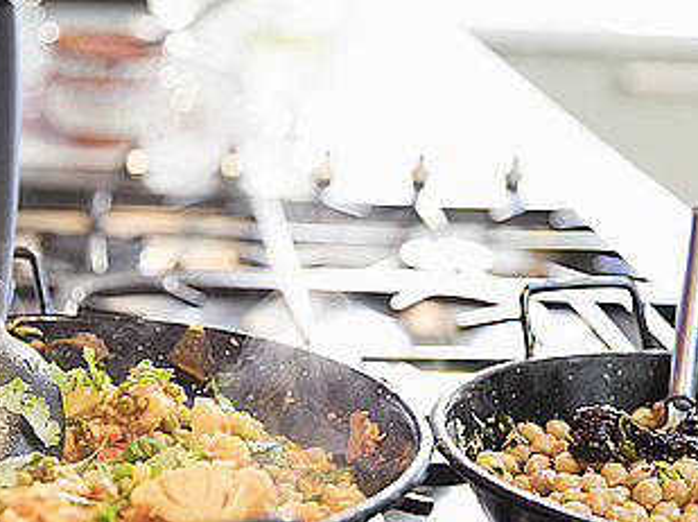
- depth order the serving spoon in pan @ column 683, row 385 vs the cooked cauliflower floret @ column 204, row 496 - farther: the serving spoon in pan
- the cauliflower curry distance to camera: 36 inches
